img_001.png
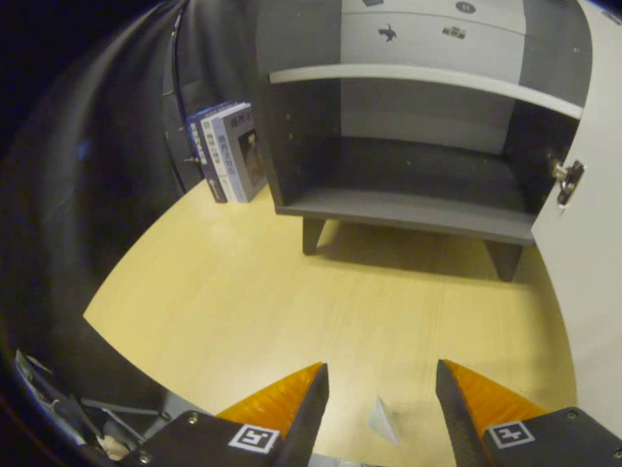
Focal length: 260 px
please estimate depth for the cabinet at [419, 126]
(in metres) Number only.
0.490

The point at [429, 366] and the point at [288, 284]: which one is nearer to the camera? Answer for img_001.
point at [429, 366]

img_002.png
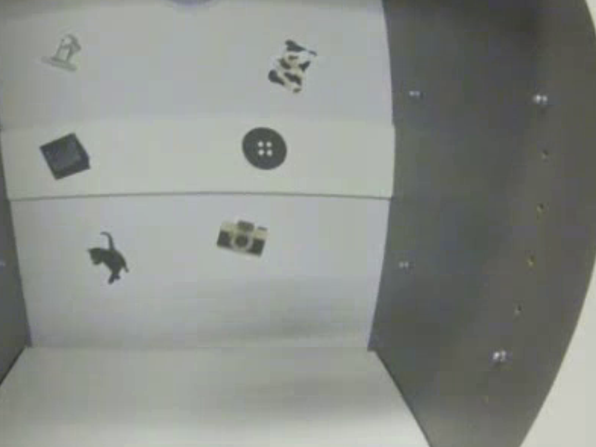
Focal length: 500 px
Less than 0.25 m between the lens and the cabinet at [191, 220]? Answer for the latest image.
No

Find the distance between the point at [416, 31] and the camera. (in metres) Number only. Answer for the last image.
0.374

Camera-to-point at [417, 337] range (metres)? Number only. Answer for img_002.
0.386

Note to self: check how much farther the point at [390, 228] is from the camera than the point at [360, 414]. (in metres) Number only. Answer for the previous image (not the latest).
0.232

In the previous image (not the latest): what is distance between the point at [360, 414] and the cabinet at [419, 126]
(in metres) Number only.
0.587

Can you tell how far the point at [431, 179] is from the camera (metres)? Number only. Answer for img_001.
0.377

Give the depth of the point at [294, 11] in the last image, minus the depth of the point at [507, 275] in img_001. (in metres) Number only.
0.108

